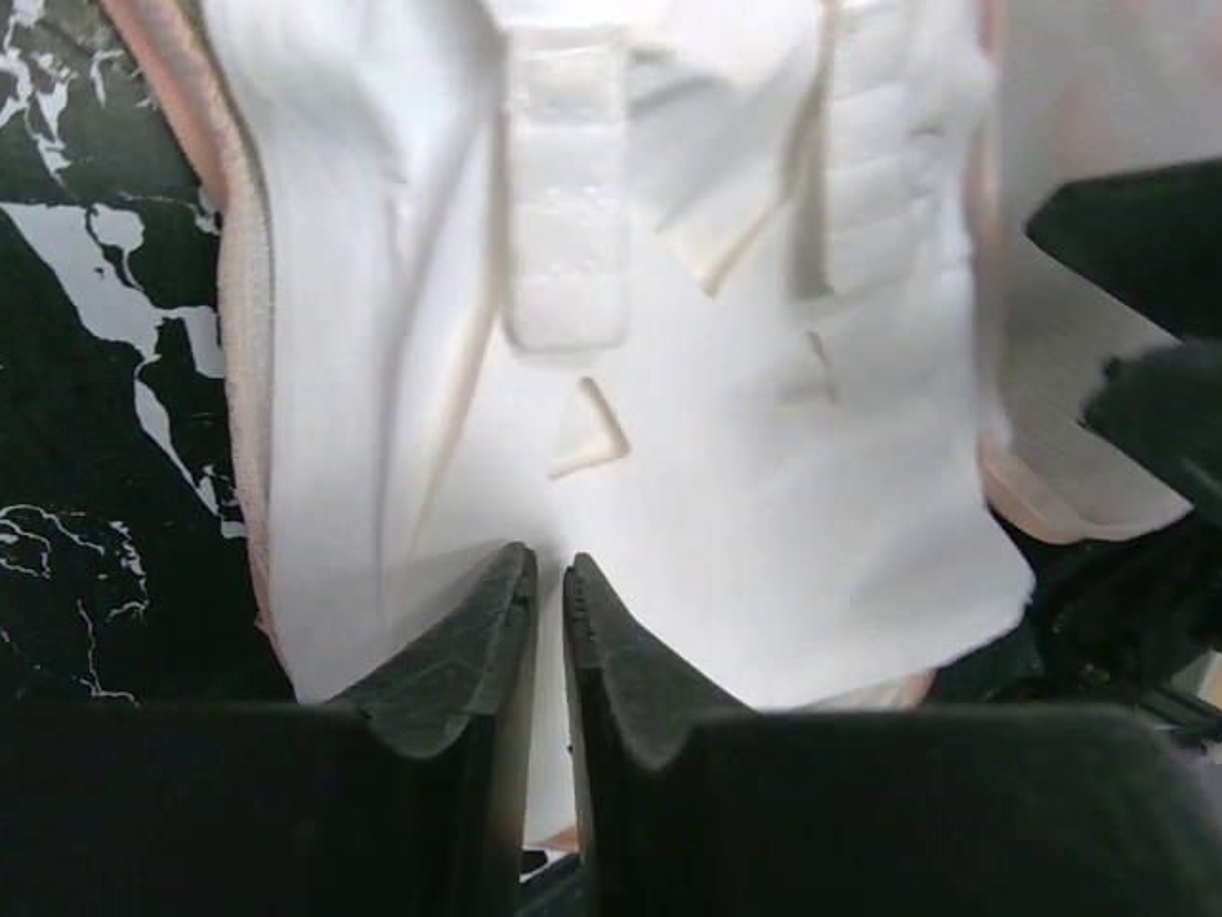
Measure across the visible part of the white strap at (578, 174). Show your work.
Actual span ~ 1.8 cm
Endpoints: (509, 177), (626, 172)
Apparent span = sqrt((626 - 509)**2 + (177 - 172)**2) = 117 px
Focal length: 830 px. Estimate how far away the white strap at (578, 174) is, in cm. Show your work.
Distance from the camera = focal length * actual span / apparent span = 830 * 1.8 / 117 = 12.8 cm
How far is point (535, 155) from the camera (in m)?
0.12
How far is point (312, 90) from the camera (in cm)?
12.2
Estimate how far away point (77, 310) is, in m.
0.14
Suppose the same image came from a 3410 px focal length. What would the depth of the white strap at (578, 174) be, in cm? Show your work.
Distance from the camera = focal length * actual span / apparent span = 3410 * 1.8 / 117 = 52.5 cm
